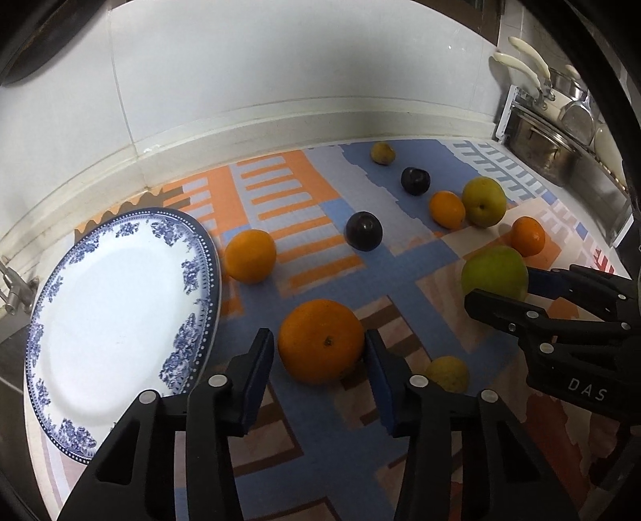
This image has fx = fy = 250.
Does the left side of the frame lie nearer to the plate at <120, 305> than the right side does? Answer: Yes
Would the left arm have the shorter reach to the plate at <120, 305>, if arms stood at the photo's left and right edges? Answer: Yes
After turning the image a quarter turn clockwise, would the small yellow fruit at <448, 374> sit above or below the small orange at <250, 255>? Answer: Below
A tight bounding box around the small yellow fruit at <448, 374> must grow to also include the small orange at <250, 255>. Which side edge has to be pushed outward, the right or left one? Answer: Left
